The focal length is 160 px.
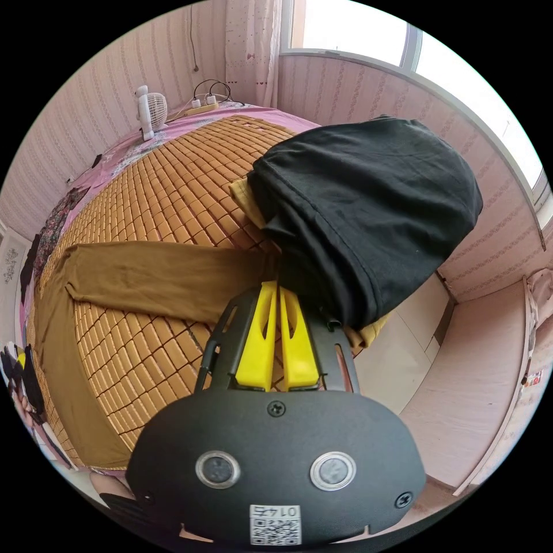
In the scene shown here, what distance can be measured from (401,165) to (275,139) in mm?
373

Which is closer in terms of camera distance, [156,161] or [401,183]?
[401,183]

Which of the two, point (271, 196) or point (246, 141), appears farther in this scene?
point (246, 141)

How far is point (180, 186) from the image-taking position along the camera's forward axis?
0.968ft

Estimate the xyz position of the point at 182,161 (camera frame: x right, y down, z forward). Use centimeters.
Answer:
(-27.1, -34.1, 33.8)

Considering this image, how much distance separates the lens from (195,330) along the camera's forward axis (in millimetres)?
192

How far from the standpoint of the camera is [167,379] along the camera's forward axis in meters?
0.165

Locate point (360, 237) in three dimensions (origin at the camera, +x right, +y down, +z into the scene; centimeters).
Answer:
(6.9, -3.5, 12.0)

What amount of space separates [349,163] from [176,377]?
0.339 meters

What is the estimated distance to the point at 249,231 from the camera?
242 mm

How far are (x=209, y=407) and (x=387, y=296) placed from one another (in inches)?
5.00

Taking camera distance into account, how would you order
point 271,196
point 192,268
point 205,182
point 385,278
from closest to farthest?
point 385,278 < point 271,196 < point 192,268 < point 205,182

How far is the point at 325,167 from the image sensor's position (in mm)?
151

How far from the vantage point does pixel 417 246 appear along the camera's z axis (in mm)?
125

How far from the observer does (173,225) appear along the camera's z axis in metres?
0.254

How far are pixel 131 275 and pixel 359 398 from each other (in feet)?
1.041

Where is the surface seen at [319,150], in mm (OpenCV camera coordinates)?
(51, -156, 154)

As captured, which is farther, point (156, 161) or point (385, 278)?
point (156, 161)

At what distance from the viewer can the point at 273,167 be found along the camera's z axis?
15.8 centimetres

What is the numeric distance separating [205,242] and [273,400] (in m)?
0.245

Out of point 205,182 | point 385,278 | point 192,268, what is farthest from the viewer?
point 205,182

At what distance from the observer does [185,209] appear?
26.6 cm

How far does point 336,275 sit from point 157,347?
9.57 inches
